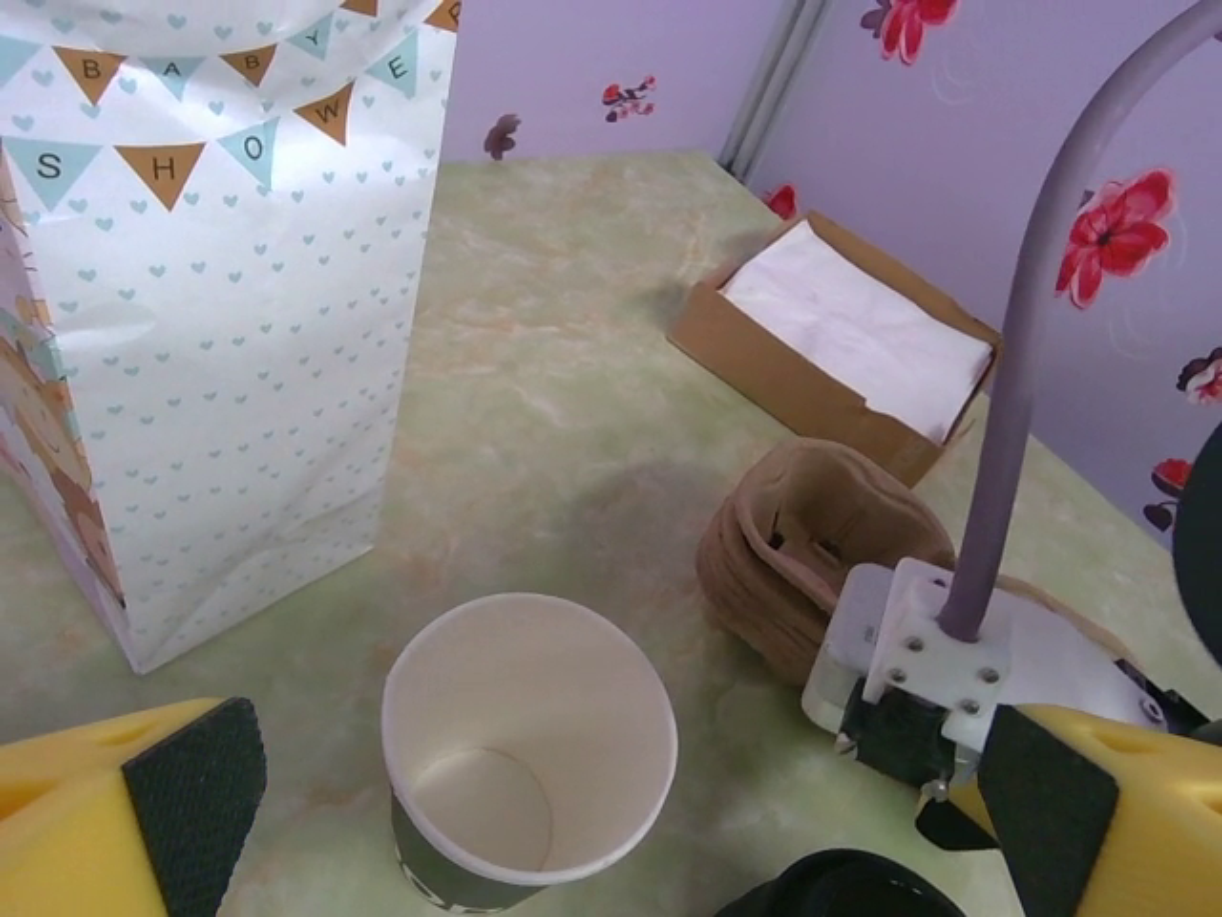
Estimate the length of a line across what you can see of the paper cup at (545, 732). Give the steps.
Physical size ~ 8.7 cm
Opposite edges: (393, 792), (664, 686)
Apparent size = sqrt((664 - 393)**2 + (792 - 686)**2) = 291 px
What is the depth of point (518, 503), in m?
0.418
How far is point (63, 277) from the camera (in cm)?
17.0
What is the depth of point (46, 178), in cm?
15.5
